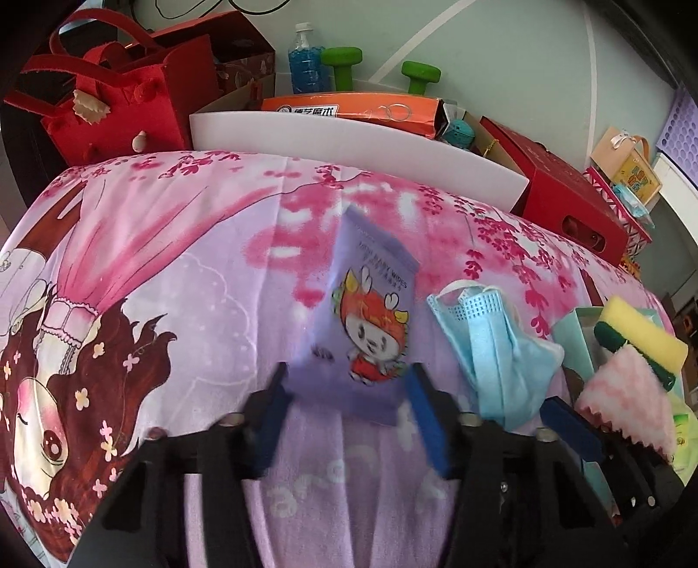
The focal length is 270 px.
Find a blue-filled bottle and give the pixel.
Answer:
[305,60]

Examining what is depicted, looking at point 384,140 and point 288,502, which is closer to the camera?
point 288,502

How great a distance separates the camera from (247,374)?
0.117m

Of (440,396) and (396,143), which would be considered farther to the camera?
(396,143)

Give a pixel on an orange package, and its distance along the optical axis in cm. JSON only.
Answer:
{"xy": [349, 107], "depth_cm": 24.0}

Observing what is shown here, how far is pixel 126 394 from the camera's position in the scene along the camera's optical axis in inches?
3.73

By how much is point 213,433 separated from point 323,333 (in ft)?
0.190

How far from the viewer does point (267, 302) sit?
140 millimetres

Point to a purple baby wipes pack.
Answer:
(371,318)

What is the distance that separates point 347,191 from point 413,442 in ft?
0.608

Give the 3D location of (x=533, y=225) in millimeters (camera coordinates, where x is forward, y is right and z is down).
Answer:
(255, 222, -89)

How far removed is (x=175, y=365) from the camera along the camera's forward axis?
0.363ft

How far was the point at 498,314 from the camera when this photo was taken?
0.127 metres

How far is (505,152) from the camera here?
0.295 m

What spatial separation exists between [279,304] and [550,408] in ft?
0.575

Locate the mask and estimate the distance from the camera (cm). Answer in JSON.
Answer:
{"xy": [493, 349], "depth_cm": 12.1}

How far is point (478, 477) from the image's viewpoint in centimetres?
5.1

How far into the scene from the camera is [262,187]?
0.195 metres

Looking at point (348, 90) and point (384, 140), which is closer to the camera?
point (384, 140)

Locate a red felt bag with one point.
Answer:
(114,101)

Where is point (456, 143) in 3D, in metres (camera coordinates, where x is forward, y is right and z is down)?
(0.380, 0.190, -0.273)

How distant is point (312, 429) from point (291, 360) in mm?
34
